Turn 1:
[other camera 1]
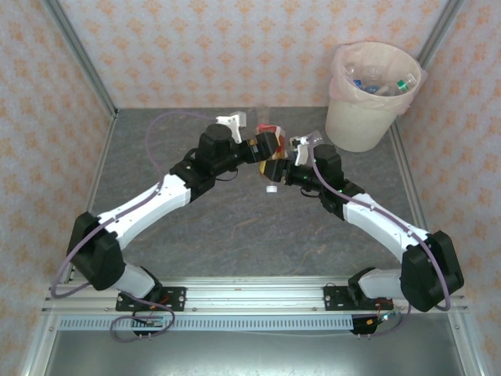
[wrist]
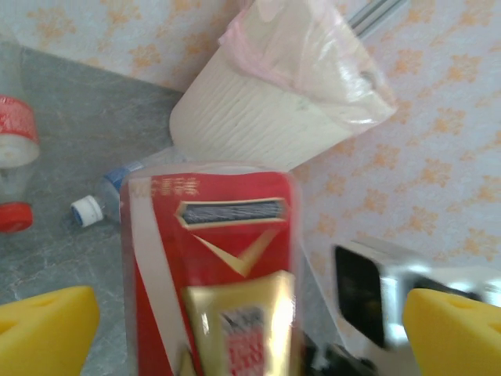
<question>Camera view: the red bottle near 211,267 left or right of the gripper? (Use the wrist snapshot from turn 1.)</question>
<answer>left</answer>
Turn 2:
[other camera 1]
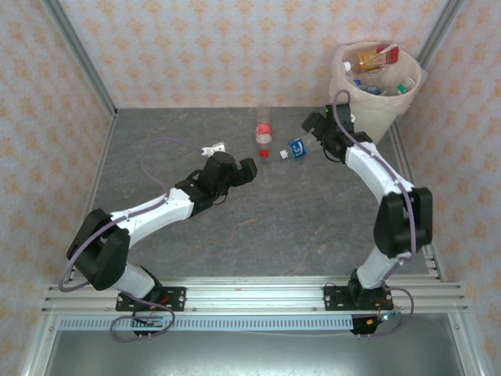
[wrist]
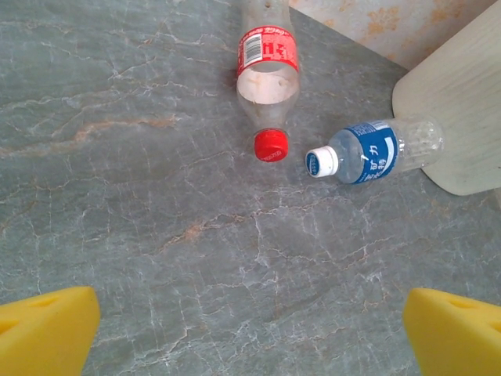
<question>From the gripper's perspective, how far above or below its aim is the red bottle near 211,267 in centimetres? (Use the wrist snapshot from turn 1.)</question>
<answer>up by 1.3 cm</answer>
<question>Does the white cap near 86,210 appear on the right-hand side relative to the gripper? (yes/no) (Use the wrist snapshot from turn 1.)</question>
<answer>no</answer>
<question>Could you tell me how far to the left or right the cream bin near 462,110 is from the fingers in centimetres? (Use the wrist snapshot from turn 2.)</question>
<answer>right by 25.6 cm</answer>
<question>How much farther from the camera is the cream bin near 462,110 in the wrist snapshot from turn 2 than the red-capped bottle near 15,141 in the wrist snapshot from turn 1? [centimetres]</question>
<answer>7.8 cm</answer>
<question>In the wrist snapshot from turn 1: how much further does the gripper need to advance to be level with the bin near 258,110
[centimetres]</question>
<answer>about 33.9 cm</answer>
